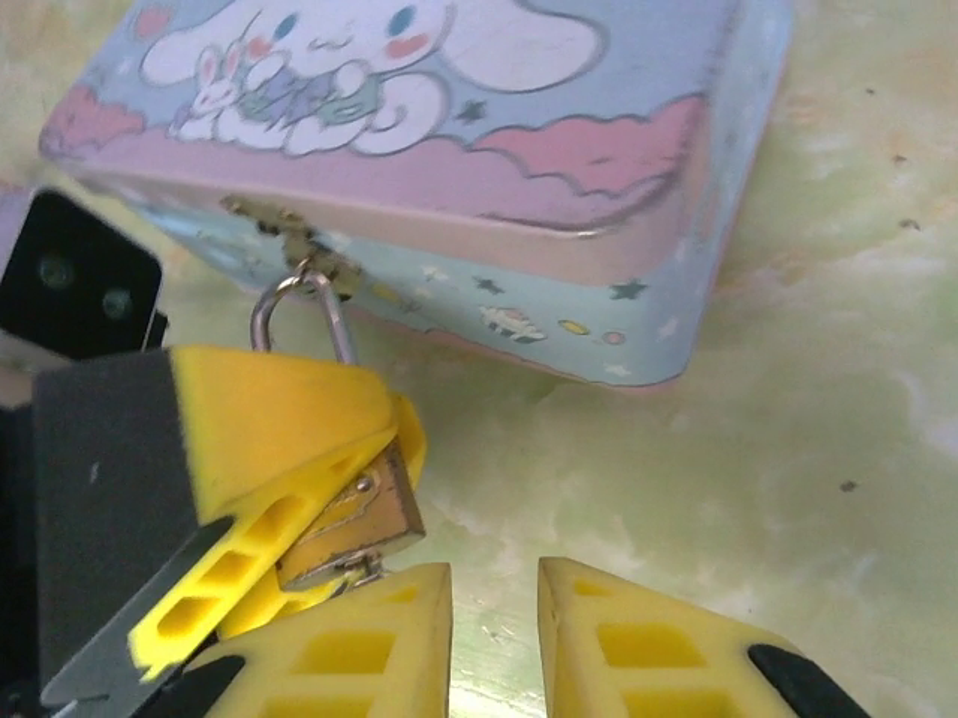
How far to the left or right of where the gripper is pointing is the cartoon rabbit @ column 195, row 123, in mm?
69 millimetres left
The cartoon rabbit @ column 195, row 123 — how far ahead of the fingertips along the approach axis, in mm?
77 millimetres
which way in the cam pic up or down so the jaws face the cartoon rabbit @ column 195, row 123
Up
